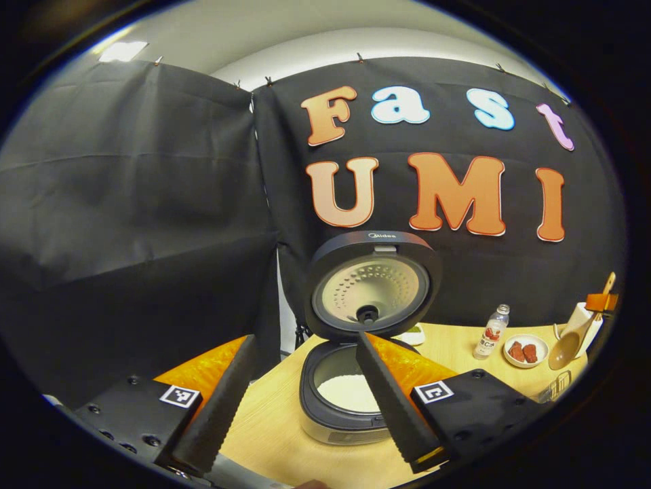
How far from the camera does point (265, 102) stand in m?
0.930

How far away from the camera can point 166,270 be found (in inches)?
21.70

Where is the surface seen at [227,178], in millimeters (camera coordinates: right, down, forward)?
(-408, -318, 812)

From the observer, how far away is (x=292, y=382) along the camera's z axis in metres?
0.412

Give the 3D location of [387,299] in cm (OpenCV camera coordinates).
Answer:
(11.2, 11.0, 36.3)

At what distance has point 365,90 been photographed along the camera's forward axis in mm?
706

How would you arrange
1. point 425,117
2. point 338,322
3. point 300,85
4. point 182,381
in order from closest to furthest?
point 182,381
point 338,322
point 425,117
point 300,85

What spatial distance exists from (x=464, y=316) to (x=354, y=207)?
664 mm

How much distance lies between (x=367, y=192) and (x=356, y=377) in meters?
0.698

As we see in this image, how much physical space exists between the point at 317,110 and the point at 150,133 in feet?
2.383

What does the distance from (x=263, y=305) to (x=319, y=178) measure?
0.713 meters

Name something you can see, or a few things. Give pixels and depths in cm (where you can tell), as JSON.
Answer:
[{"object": "rice cooker", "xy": [373, 288], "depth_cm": 34.9}, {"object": "bottle", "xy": [491, 331]}, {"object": "wooden spoon", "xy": [564, 343]}]

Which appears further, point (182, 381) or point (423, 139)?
point (423, 139)

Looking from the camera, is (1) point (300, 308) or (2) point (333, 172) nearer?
(2) point (333, 172)

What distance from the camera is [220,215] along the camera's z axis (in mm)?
771

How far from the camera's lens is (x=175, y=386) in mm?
59

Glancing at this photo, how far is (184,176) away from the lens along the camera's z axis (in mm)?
627

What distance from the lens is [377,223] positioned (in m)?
0.808
